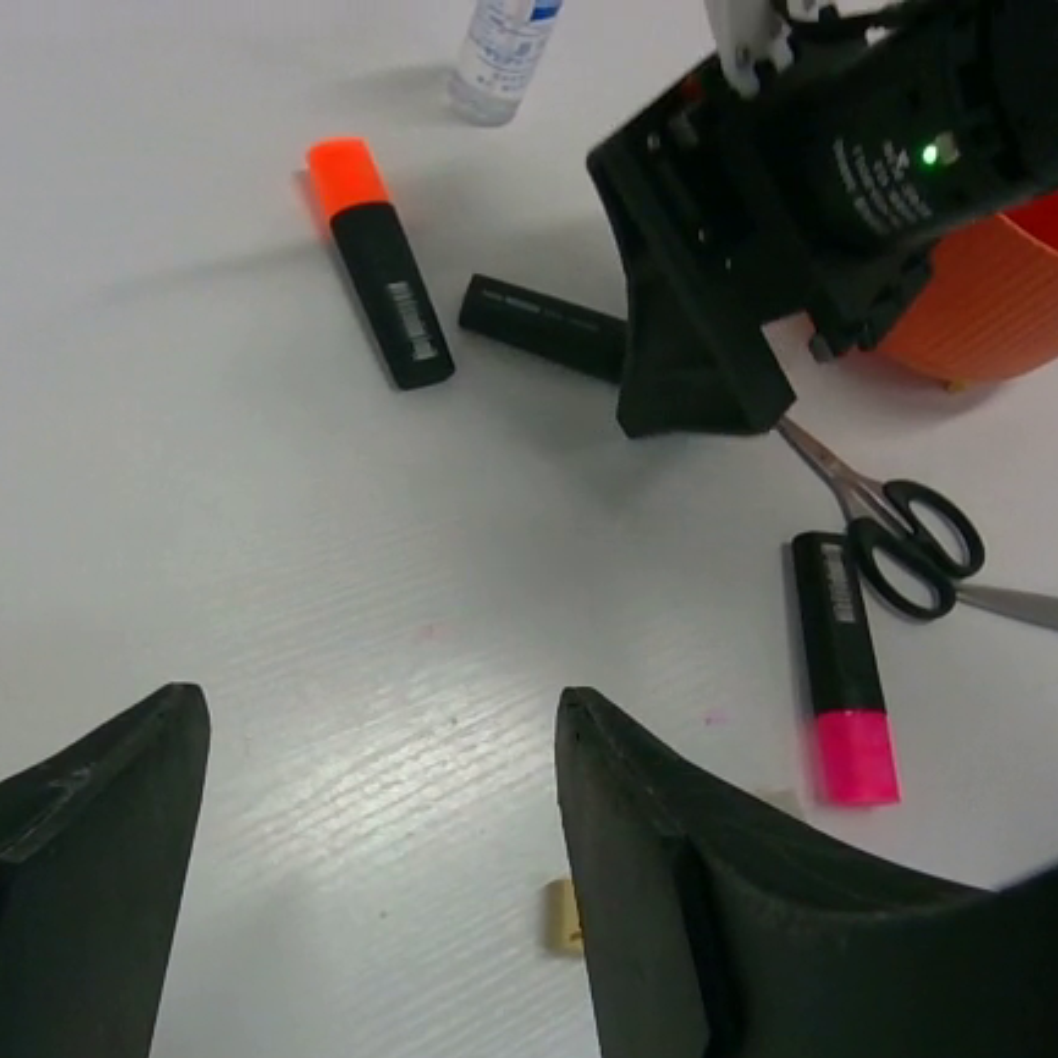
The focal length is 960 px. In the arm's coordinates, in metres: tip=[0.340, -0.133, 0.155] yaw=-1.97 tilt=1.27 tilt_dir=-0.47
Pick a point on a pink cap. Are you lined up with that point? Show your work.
Pink cap: at (851, 739)
Where the gripper would land if it went straight down: (276, 838)
Error right in the picture ≈ 0.201 m
Error up in the picture ≈ 0.038 m
Picture right, in the arm's axes = (cos(yaw), sin(yaw)) = (cos(-1.97), sin(-1.97)) = (-0.389, -0.921)
Picture up, in the arm's axes = (-sin(yaw), cos(yaw)) = (0.921, -0.389)
Move = error right × picture right + error up × picture up = 0.201 × (-0.389, -0.921) + 0.038 × (0.921, -0.389) = (-0.043, -0.200) m
Target = tip + move = (0.340, -0.133) + (-0.043, -0.200) = (0.297, -0.333) m
Distance to move = √((-0.043)² + (-0.200)²) = 0.205 m
Lined up (within 0.02 m)? 0.205 ≥ 0.02, so no
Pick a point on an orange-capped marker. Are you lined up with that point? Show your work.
Orange-capped marker: at (350, 194)
Where the gripper would land if it went straight down: (276, 838)
Error right in the picture ≈ 0.013 m
Error up in the picture ≈ 0.235 m
Picture right, in the arm's axes = (cos(yaw), sin(yaw)) = (cos(-1.97), sin(-1.97)) = (-0.389, -0.921)
Picture up, in the arm's axes = (-sin(yaw), cos(yaw)) = (0.921, -0.389)
Move = error right × picture right + error up × picture up = 0.013 × (-0.389, -0.921) + 0.235 × (0.921, -0.389) = (0.211, -0.103) m
Target = tip + move = (0.340, -0.133) + (0.211, -0.103) = (0.551, -0.236) m
Distance to move = √(0.211² + (-0.103)²) = 0.235 m
Lined up (within 0.02 m)? 0.235 ≥ 0.02, so no
